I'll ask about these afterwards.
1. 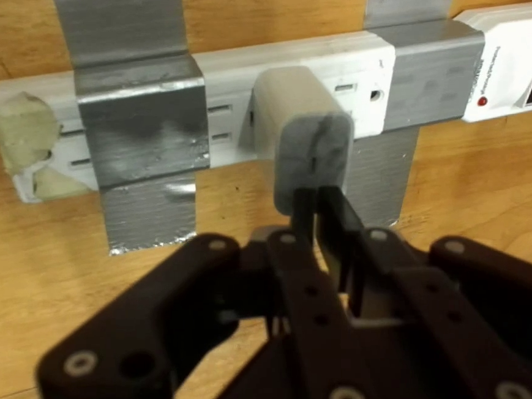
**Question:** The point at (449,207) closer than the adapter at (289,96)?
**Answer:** No

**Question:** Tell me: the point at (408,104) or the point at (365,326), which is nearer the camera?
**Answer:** The point at (365,326)

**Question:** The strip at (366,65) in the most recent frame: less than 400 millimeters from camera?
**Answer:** Yes

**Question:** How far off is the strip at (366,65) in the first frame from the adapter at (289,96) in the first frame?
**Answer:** 53 millimeters

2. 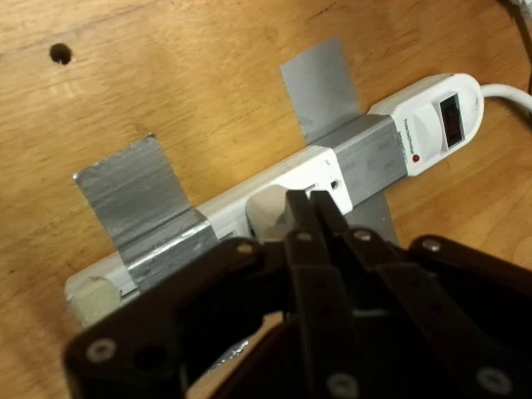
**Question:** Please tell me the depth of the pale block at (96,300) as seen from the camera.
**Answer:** 191 millimeters

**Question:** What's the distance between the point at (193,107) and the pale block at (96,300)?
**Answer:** 112 millimeters

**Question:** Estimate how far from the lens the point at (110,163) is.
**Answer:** 208 millimeters

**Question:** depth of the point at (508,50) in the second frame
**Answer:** 330 millimeters

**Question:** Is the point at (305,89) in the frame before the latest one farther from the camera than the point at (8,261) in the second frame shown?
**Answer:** No

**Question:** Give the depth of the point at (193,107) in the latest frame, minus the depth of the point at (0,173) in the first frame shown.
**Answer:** 37 millimeters

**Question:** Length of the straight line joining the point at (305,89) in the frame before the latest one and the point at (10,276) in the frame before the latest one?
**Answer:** 168 millimeters

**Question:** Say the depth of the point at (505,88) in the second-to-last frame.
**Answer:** 228 millimeters

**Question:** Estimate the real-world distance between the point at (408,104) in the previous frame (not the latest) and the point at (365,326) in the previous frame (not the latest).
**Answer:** 145 millimeters

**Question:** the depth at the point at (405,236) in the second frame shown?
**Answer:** 318 millimeters

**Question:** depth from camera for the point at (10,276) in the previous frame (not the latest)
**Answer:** 215 millimeters

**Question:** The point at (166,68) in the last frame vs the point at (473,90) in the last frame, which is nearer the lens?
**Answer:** The point at (166,68) in the last frame

